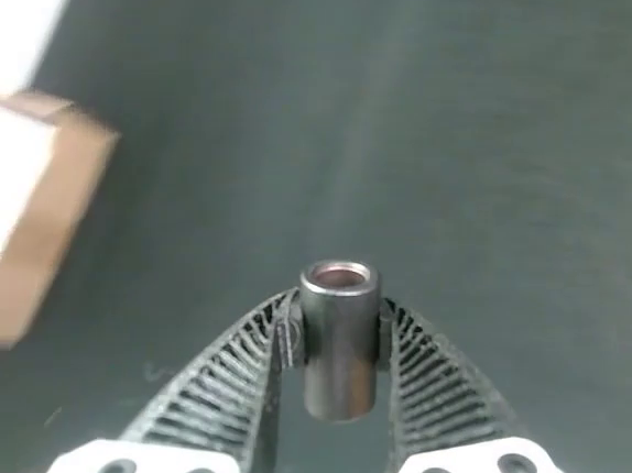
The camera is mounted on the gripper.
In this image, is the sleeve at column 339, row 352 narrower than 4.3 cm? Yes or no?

Yes

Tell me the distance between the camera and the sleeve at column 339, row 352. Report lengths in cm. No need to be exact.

12 cm, roughly.

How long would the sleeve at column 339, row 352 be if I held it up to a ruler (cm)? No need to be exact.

Maybe 4 cm.

